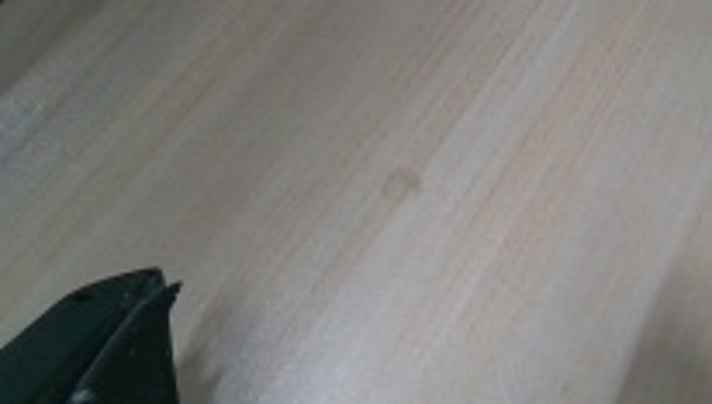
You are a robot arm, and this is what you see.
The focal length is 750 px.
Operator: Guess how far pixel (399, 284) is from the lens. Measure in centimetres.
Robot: I'd estimate 11.2 centimetres.
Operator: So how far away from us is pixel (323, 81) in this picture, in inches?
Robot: About 5.3 inches from the camera.
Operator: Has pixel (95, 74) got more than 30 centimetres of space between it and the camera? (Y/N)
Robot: N
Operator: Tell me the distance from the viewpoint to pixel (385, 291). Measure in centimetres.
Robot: About 11.2 centimetres.
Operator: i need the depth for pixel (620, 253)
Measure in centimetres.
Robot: About 11.4 centimetres.
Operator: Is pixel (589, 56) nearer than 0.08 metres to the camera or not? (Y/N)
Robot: N
